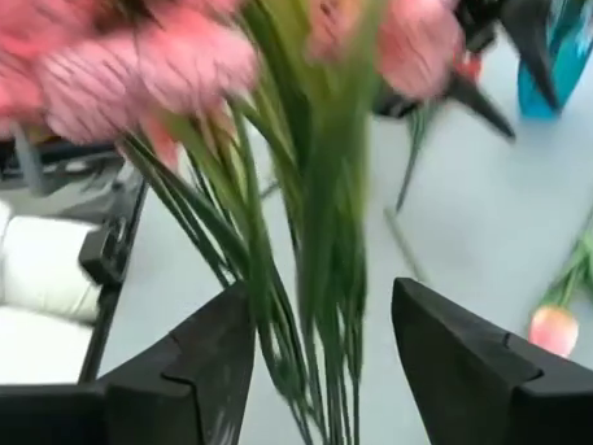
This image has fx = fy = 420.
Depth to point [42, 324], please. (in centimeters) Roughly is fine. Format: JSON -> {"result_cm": 59}
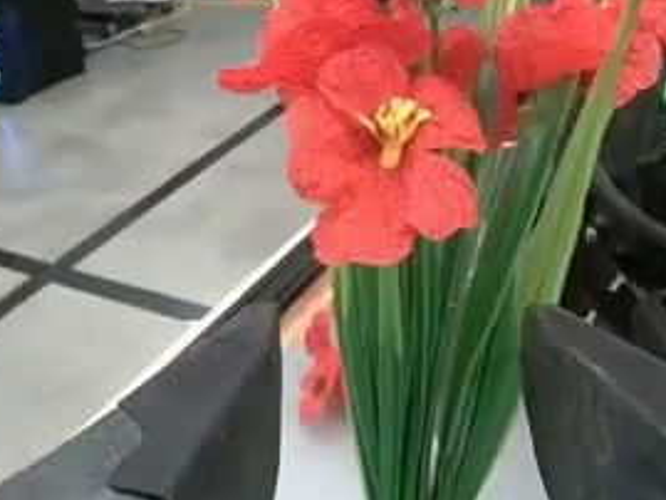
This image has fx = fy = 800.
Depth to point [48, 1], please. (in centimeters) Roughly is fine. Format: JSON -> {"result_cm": 332}
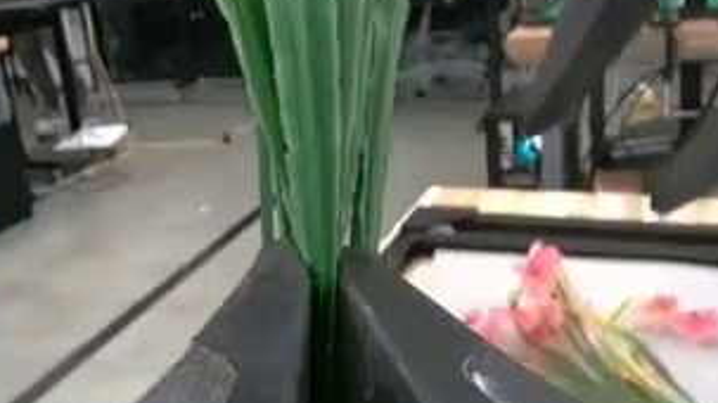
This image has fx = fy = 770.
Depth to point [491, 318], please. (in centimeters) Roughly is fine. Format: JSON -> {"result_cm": 57}
